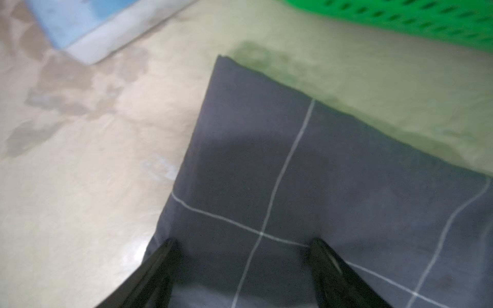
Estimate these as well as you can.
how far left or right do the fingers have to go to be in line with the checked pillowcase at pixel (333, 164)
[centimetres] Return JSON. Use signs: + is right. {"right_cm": 4.9}
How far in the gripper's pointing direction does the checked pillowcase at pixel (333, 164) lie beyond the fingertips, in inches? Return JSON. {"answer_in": 0.8}
